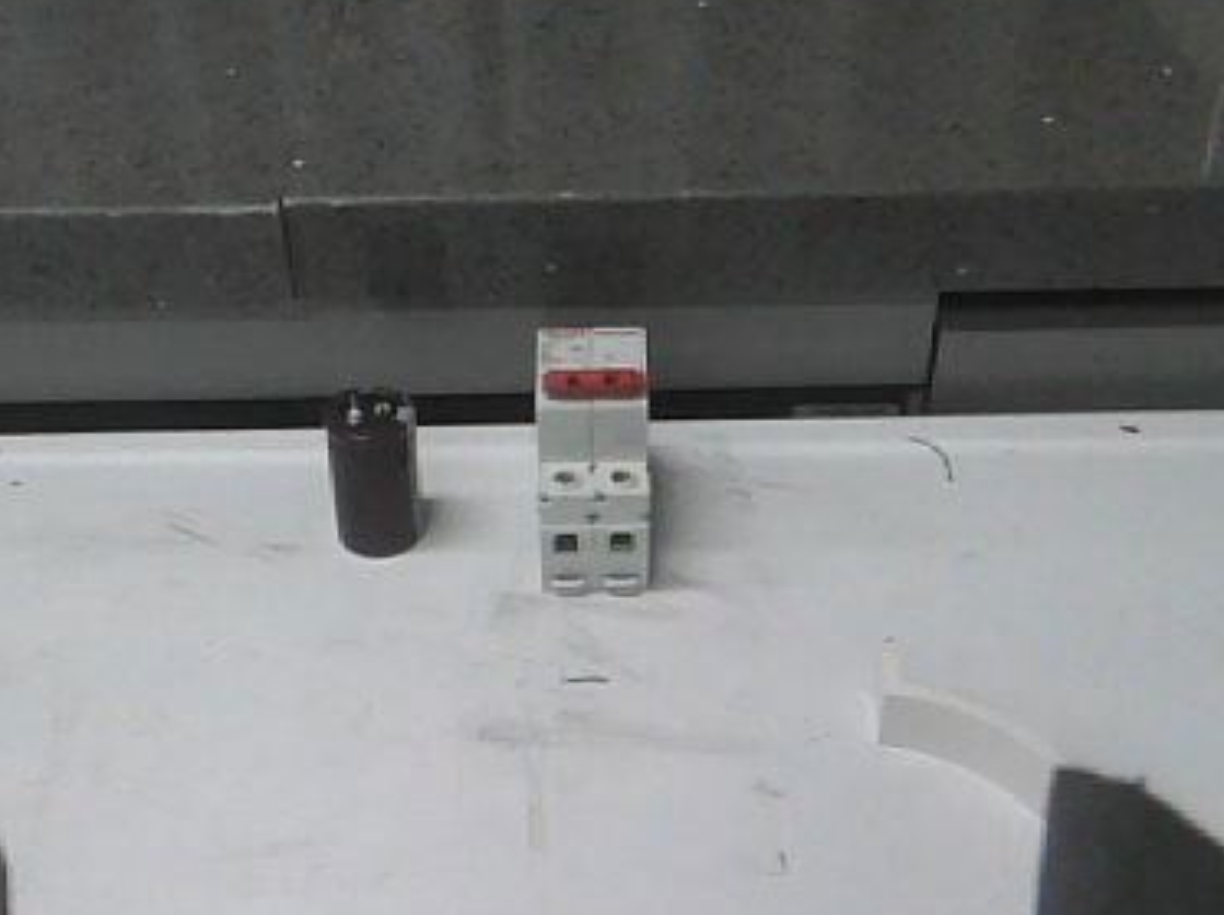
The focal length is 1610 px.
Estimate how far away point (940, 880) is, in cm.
43.1
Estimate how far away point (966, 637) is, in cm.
50.1
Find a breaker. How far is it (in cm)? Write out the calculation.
Location: (592, 464)
Endpoints: (590, 329), (597, 591)
Size in pixels = sqrt((597 - 590)^2 + (591 - 329)^2) = 262 px
Real size ≈ 8.4 cm
Distance from the camera = focal length * real size / size in pixels = 1610 * 8.4 / 262 = 51.6 cm
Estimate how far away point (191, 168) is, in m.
0.565
